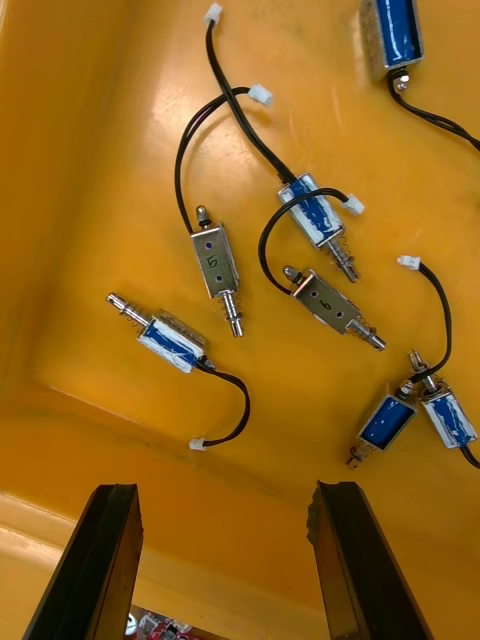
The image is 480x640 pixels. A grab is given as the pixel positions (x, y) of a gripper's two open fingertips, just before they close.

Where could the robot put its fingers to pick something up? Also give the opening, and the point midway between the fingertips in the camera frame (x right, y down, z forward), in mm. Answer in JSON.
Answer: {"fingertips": [[299, 177], [343, 358]], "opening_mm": 87, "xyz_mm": [42, -17, 181]}

